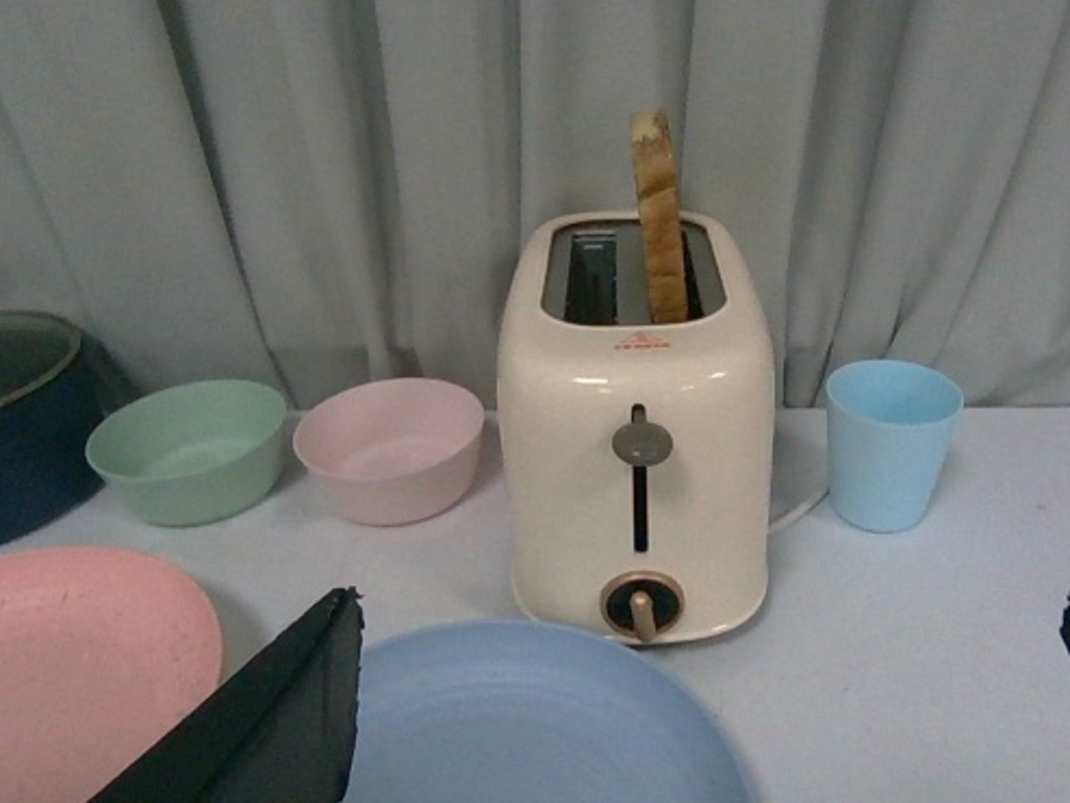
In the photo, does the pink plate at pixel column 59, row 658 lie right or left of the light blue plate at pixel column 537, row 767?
Left
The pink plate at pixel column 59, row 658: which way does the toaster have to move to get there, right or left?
Left
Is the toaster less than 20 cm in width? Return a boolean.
True
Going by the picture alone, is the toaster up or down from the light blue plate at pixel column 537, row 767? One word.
Up
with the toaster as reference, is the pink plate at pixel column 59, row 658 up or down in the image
Down
